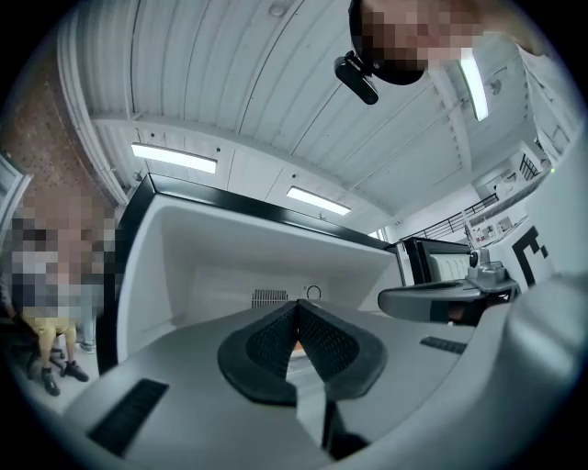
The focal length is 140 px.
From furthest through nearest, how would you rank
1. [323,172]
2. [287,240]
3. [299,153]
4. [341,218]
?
1. [341,218]
2. [323,172]
3. [299,153]
4. [287,240]

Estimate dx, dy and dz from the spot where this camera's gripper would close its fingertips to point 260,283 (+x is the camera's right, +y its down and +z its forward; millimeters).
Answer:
(-84, 52, 179)

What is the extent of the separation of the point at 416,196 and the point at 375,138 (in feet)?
6.402

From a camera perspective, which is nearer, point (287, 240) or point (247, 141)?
point (287, 240)

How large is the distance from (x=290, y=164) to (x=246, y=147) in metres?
0.583

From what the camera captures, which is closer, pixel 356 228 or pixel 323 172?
pixel 323 172

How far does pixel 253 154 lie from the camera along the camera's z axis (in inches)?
59.22

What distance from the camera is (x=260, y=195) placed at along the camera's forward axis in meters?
2.530

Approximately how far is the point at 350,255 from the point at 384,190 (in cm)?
284.7

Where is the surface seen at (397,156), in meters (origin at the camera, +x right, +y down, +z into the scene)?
(1.534, -1.185, 1.645)

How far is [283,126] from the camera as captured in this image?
1.380 m

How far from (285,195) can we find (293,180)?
40.3 centimetres

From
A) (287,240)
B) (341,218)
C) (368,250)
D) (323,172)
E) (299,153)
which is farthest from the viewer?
(341,218)

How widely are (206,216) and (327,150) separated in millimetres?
2003

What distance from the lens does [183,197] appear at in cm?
9.8

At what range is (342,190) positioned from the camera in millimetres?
2112

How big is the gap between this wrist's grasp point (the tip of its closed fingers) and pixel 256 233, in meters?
0.078

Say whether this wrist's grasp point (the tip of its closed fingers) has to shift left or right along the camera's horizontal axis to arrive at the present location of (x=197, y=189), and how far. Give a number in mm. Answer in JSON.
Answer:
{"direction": "left", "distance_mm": 96}

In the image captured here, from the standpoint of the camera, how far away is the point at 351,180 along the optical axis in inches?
85.95

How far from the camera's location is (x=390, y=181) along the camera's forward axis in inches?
83.53

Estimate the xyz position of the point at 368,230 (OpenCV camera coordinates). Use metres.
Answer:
(2.281, -0.130, 4.009)

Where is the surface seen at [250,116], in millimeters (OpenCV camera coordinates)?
(-503, -1337, 1233)

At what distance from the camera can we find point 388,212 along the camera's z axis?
110.50 inches

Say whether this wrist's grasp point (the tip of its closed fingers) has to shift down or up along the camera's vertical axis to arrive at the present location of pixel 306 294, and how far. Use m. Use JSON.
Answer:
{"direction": "down", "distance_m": 0.096}

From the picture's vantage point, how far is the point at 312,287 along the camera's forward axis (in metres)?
0.342

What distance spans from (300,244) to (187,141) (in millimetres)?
2257

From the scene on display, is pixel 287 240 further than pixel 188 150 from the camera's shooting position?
No
